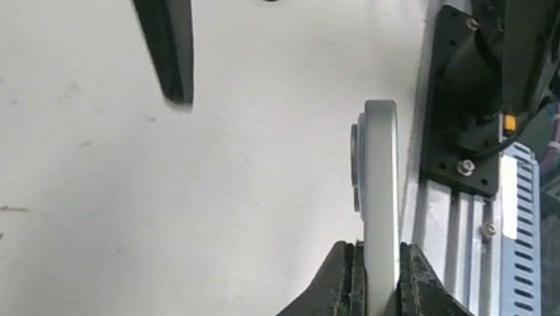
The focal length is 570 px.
Question: Point to the thin silver-edged black phone.
Answer: (x=379, y=167)

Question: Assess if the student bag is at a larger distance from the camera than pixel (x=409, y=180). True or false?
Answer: not in the image

